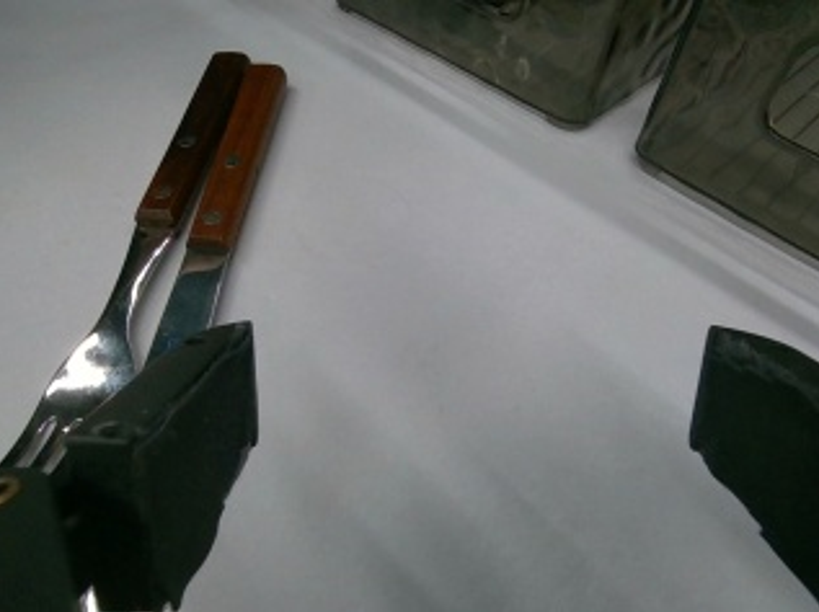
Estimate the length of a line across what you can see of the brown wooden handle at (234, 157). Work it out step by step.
True size ≈ 1.5 cm
Opposite edges: (217, 151), (258, 165)
Apparent size = √((258 − 217)² + (165 − 151)²) = 43 px
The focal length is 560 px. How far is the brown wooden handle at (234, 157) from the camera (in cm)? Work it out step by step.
Distance from the camera = focal length × true size ÷ apparent size = 560 × 1.5 ÷ 43 = 19.5 cm
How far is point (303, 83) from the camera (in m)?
0.235
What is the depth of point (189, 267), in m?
0.165
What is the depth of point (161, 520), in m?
0.064
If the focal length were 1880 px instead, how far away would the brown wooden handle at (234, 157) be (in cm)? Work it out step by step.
Distance from the camera = focal length × true size ÷ apparent size = 1880 × 1.5 ÷ 43 = 65.6 cm
